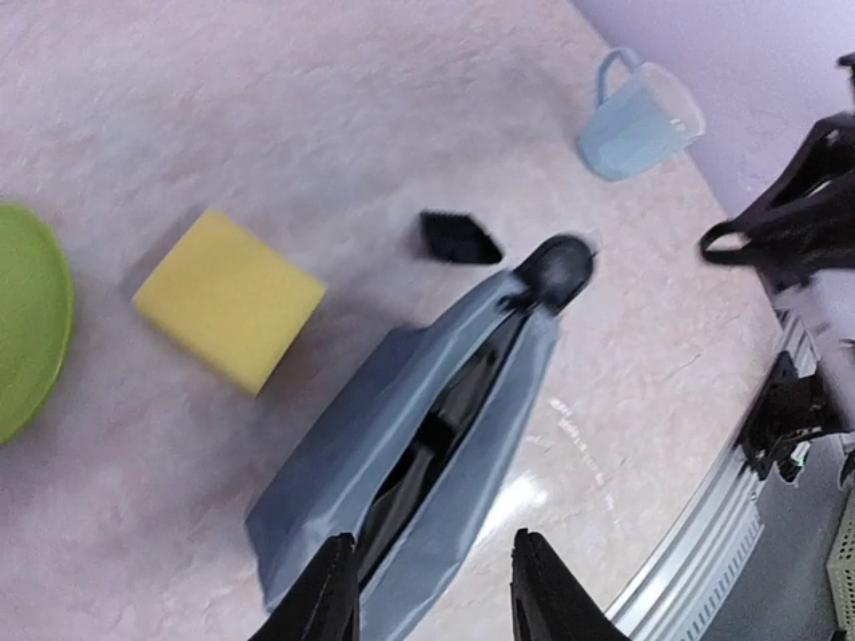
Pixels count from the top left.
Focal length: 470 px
(1) How much left-right adjustment before the fingers are lined up with the green bowl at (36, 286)? Reply in plain English.
Solution: 22.5 cm left, approximately.
(2) How far must I push the gripper forward so the fingertips line up with the green bowl? Reply in plain English.
Solution: Approx. 13.2 cm.
(3) Tool frame: the green bowl's up/down offset from the tool axis? Reply in plain English.
Solution: You need 1.5 cm up.
